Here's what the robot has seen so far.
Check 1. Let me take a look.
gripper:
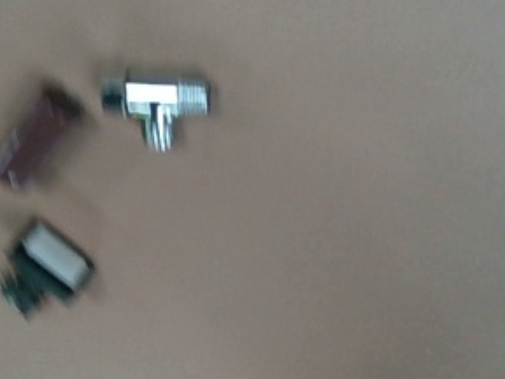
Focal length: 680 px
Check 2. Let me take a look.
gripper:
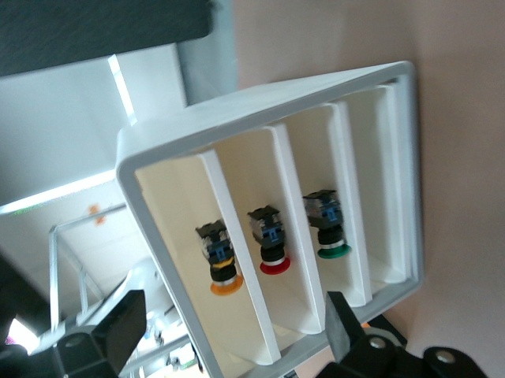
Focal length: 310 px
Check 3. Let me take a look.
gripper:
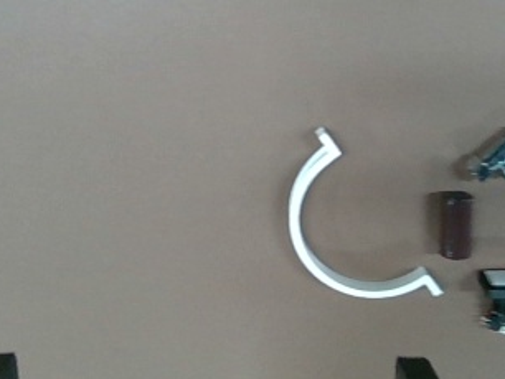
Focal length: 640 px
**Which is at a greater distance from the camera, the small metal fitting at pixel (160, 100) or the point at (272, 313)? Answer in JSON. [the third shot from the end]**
{"value": "point at (272, 313)"}

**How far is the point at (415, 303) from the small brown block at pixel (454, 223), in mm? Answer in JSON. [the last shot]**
{"value_mm": 101}

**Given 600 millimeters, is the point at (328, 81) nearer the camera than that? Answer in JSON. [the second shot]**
{"value": true}

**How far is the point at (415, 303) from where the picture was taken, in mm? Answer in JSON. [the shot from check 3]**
{"value_mm": 658}

